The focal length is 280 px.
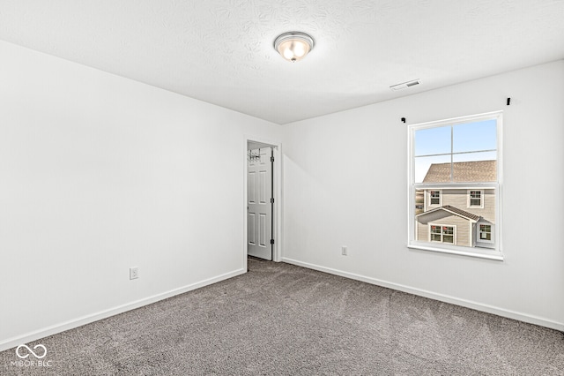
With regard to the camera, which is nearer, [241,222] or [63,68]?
[63,68]

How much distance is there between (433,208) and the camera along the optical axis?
3404 mm

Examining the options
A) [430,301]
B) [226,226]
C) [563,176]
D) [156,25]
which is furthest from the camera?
[226,226]

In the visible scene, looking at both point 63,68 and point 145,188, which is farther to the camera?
point 145,188

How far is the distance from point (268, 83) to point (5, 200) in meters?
2.54

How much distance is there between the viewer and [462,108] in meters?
3.08

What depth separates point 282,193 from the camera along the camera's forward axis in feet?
16.1

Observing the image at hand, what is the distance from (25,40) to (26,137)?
0.76 meters

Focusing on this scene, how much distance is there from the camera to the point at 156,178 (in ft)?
10.5

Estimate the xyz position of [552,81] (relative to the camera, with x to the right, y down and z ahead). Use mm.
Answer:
(2484, -973, 2592)

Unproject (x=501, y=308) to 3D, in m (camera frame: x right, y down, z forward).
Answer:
(2.21, 1.21, 2.84)

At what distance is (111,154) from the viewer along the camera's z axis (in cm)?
284

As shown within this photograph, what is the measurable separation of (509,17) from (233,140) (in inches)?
125

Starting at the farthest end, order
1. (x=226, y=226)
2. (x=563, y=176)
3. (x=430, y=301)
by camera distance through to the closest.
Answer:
(x=226, y=226)
(x=430, y=301)
(x=563, y=176)

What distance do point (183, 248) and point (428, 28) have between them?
3.29 m

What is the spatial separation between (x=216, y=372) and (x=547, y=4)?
325cm

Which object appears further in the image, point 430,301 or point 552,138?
point 430,301

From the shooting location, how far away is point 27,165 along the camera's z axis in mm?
2344

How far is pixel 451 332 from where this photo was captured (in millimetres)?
2514

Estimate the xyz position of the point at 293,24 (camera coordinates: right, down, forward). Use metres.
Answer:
(0.08, -1.15, 1.99)

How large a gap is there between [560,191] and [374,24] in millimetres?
2269

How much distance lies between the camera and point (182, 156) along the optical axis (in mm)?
3473

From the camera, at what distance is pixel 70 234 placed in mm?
2566
